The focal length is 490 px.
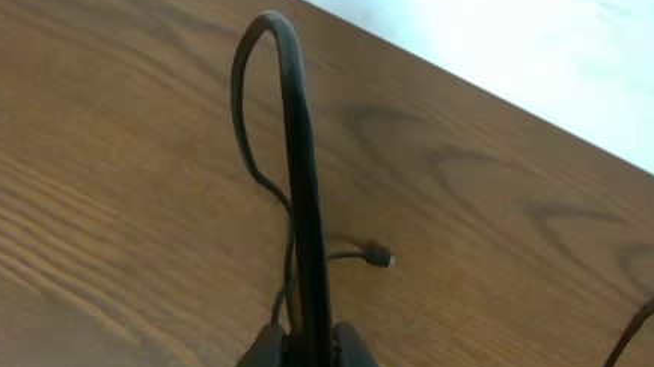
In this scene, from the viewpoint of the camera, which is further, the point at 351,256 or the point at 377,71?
the point at 377,71

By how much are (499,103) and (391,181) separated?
0.505 feet

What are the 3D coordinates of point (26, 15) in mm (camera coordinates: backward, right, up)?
(-423, -269, 150)

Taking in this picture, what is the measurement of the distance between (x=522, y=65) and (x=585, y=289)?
21.2cm

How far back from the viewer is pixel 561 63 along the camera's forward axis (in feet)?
1.44

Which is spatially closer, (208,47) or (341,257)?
(341,257)

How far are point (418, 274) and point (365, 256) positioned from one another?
0.157 ft

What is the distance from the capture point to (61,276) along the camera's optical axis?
0.35 meters

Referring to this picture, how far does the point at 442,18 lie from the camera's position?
448mm

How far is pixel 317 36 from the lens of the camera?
1.581 feet

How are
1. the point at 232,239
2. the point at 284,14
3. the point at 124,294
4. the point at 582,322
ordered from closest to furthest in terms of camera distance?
the point at 124,294, the point at 232,239, the point at 582,322, the point at 284,14

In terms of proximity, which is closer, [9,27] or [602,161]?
[9,27]

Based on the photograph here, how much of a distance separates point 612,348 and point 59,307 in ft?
1.49

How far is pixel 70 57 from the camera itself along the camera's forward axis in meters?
0.42

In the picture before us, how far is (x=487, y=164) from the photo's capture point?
47.2 cm

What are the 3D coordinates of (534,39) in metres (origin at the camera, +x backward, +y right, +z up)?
(-0.429, 0.180, 0.125)

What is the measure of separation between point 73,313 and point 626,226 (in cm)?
49.5

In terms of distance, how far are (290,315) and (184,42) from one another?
0.26 metres

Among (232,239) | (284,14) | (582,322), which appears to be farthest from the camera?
(284,14)

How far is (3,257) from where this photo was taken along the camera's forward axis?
351 mm

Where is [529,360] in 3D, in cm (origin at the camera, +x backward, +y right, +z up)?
(-41.2, 16.8, -14.7)

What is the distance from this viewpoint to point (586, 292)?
17.58 inches

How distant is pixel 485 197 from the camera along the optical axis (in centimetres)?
45.9
